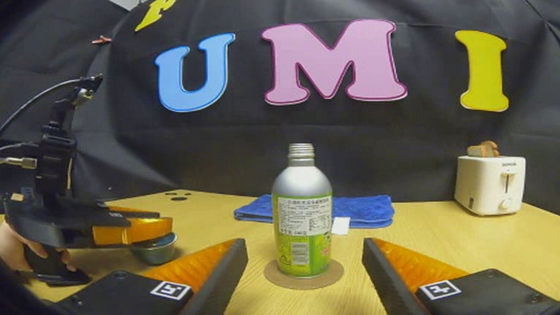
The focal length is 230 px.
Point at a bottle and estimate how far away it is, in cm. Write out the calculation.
Pixel: (302, 210)
Endpoints: (272, 211), (332, 211)
Size in the image = 332 - 272 = 60 px
Physical size ~ 6.6 cm
Depth = focal length * physical size / size in the image = 230 * 6.6 / 60 = 25.3 cm
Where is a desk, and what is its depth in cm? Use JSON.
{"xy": [493, 239], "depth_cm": 26.2}
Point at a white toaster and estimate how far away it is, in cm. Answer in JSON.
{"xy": [489, 183], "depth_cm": 35.3}
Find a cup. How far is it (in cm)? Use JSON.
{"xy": [155, 249], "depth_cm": 22.2}
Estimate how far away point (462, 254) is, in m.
0.246
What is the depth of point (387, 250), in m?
0.127
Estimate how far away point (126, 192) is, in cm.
60.6
